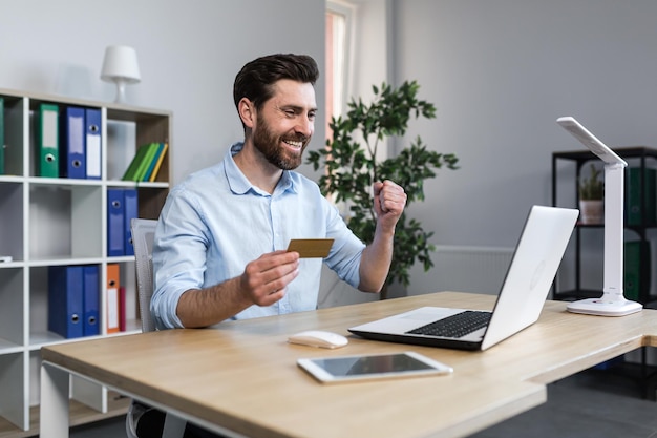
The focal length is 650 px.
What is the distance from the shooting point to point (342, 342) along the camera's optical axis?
3.80 ft

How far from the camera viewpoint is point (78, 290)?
2.82 m

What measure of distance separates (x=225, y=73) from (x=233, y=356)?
2.98 m

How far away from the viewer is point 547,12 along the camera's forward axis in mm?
4281

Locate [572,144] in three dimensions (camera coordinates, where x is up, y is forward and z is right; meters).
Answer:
(0.48, 4.18, 1.57)

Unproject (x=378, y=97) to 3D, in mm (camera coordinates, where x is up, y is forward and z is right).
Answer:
(957, 5090, 392)

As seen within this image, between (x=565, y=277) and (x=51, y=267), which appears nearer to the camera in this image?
(x=51, y=267)

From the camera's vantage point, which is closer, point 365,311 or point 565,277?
point 365,311

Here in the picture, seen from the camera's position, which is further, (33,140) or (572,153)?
(572,153)

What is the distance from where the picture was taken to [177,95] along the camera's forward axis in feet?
11.7

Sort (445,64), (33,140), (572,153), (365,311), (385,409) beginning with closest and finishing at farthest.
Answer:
(385,409)
(365,311)
(33,140)
(572,153)
(445,64)

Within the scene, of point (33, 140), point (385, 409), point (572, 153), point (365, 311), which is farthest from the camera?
point (572, 153)

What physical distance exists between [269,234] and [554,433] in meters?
1.81

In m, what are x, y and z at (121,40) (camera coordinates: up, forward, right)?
(0.91, 3.30, -1.05)

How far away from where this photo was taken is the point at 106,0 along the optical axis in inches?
128

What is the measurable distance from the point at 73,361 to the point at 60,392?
128 mm

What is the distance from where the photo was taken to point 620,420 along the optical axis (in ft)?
9.63

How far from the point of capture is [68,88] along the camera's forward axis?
121 inches

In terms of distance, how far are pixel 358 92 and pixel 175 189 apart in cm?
379

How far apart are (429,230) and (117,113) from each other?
2657mm

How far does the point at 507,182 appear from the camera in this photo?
4.46m

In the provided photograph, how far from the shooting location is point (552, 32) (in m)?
4.25

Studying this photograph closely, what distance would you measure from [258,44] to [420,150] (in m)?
1.20
